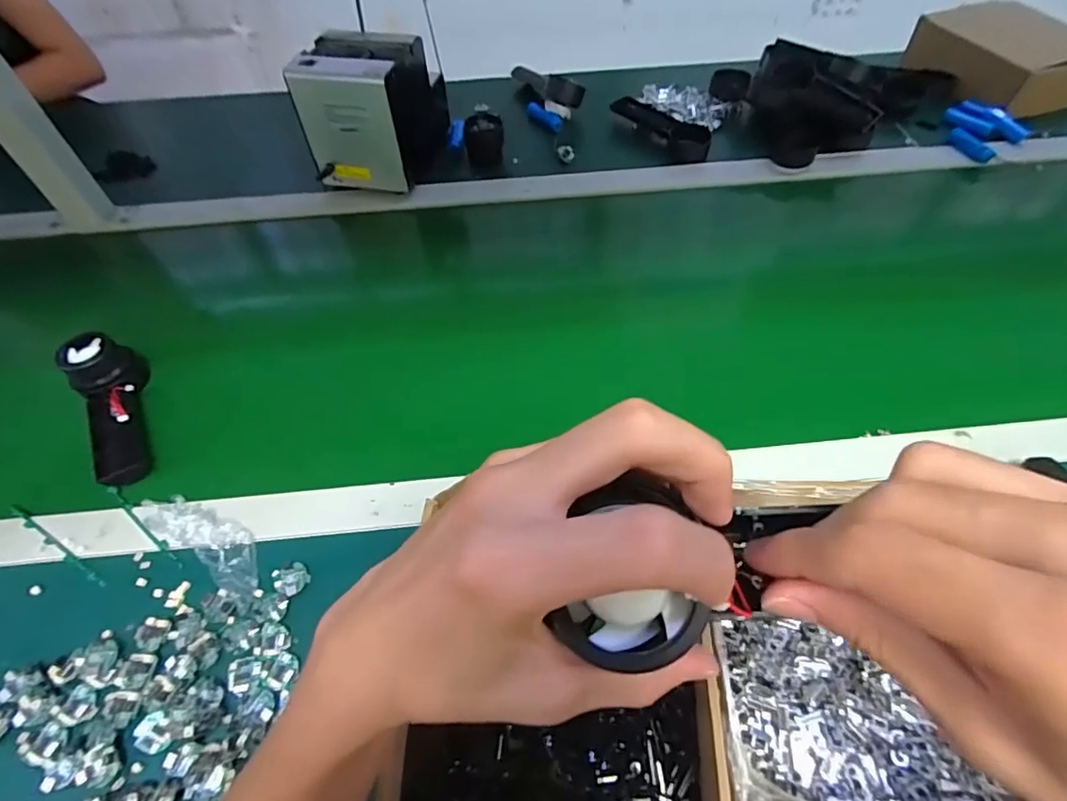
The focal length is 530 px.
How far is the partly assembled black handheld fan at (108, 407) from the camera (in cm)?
50.0
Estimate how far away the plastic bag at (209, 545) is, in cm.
42.4
